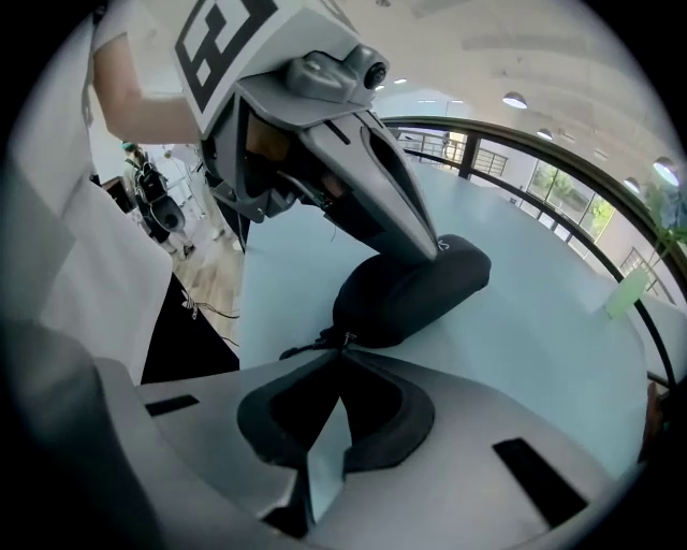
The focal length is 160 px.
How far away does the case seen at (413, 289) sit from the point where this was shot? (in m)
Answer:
0.114 m
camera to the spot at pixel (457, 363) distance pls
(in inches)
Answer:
4.3 in
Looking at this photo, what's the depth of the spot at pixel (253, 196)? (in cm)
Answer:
9.5 cm
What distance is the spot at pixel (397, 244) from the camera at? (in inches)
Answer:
4.1 in
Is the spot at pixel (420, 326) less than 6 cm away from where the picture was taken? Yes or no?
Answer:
no
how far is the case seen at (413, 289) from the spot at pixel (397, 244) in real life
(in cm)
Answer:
3.7 cm
